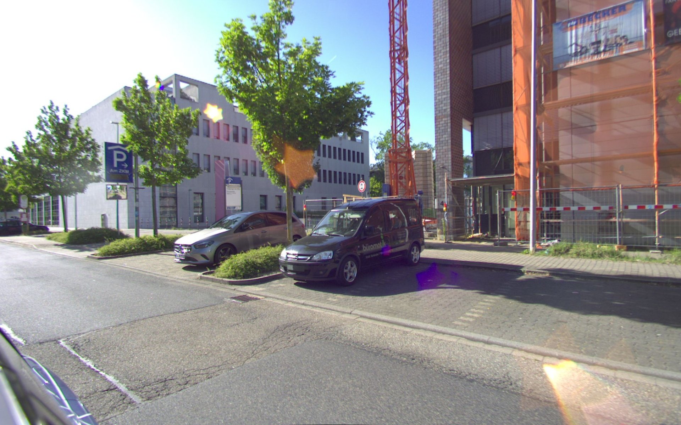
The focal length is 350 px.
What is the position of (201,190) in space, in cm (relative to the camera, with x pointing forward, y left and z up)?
(4585, 1727, 269)

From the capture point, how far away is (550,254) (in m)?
9.74

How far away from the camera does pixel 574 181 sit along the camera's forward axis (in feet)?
41.9

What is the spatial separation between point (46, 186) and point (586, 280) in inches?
1192

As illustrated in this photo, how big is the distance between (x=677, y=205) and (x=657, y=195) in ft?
4.72

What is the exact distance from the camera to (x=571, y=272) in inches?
290

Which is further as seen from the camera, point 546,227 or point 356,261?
point 546,227

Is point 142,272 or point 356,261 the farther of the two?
point 142,272

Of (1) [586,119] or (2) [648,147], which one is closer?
(2) [648,147]

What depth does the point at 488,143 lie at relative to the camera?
1745cm

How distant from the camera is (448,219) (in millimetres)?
15718

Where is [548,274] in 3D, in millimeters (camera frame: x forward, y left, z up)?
(7521, -4536, -1304)

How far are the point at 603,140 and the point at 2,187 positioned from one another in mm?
50865

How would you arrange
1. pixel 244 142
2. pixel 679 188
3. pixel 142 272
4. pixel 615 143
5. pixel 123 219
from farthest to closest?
1. pixel 244 142
2. pixel 123 219
3. pixel 615 143
4. pixel 679 188
5. pixel 142 272

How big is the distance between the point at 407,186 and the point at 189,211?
109 feet

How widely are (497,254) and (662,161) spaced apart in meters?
6.45

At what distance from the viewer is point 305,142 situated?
9807mm

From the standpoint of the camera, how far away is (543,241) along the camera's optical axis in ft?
40.6

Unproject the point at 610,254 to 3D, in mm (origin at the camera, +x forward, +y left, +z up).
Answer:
(9036, -7036, -1063)

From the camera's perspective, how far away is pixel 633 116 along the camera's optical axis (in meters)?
11.7

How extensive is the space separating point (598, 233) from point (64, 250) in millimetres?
23598

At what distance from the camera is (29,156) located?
22.3 metres

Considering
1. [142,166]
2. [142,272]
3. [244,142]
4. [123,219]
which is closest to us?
[142,272]
